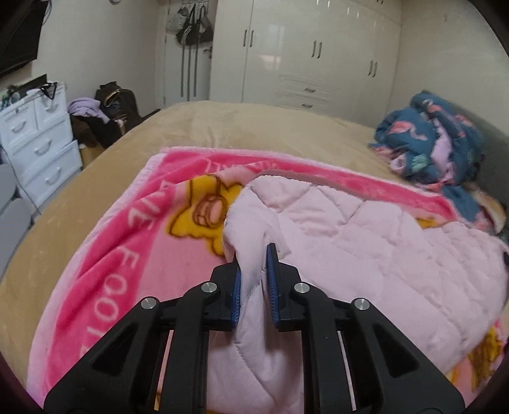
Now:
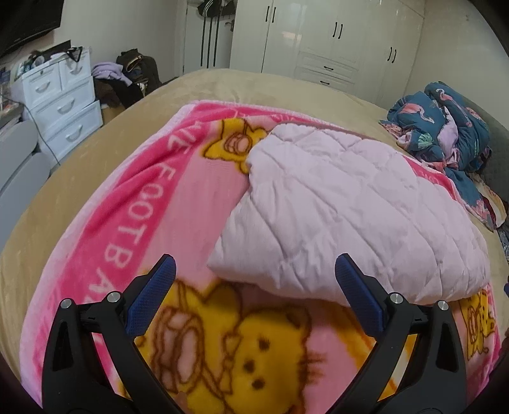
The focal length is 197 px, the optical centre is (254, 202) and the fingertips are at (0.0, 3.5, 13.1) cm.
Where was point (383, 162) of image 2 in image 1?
[394, 231]
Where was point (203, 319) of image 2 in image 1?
out of view
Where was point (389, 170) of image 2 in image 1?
[405, 242]
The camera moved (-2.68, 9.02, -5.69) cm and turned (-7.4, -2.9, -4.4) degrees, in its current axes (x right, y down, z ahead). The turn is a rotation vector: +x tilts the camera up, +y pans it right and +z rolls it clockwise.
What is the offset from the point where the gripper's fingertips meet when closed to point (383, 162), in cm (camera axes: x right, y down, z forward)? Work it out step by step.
Same point in image 1: (394, 231)
Lens distortion: too large to triangulate
Depth ≈ 26.4 cm
Right of the camera ≈ 20.9 cm
Down from the camera ≈ -6.6 cm
Offset = (right, down, depth) − fingertips = (20.9, -6.6, 26.4) − (0.0, 3.5, 13.1) = (20.9, -10.1, 13.3) cm
Would the fingertips close on that exact spot? no
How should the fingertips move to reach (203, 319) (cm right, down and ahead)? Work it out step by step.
Same point in image 1: out of view, so can't triangulate
Depth ≈ 17.8 cm
Right of the camera ≈ -5.4 cm
Down from the camera ≈ 12.5 cm
Offset = (right, down, depth) − fingertips = (-5.4, 12.5, 17.8) − (0.0, 3.5, 13.1) = (-5.4, 9.0, 4.7) cm
Would the fingertips close on that exact spot? no
